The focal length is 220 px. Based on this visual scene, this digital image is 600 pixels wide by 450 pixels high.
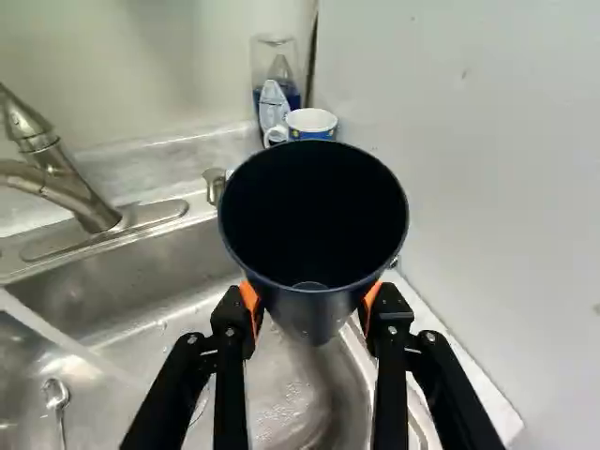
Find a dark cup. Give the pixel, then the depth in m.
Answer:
[311, 211], 0.152 m

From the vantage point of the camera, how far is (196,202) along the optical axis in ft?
1.446

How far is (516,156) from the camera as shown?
18.4 cm

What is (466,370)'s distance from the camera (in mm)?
273

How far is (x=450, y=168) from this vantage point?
23.9cm

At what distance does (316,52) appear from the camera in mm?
393

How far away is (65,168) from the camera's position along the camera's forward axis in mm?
287

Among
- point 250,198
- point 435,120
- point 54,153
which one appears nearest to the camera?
point 250,198

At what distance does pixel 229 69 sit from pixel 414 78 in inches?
12.94

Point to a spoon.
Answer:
[56, 398]

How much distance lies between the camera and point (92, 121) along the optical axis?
1.176ft

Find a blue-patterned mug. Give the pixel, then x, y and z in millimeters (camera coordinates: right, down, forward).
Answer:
[311,125], at (5, -185, 380)

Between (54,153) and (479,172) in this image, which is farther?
(54,153)

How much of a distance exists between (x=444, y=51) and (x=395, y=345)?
262mm

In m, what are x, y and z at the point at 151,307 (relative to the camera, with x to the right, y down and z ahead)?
(-0.335, 0.158, 0.471)

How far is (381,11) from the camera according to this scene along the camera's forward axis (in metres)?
0.254

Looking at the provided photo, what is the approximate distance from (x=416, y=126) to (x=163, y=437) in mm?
326

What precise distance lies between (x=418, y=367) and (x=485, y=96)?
22.5cm

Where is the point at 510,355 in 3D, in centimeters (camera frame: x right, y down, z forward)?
(21.8, 13.3, 23.7)

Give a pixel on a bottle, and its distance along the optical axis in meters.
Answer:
(278, 79), 0.394 meters

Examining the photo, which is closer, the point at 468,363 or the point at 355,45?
the point at 468,363
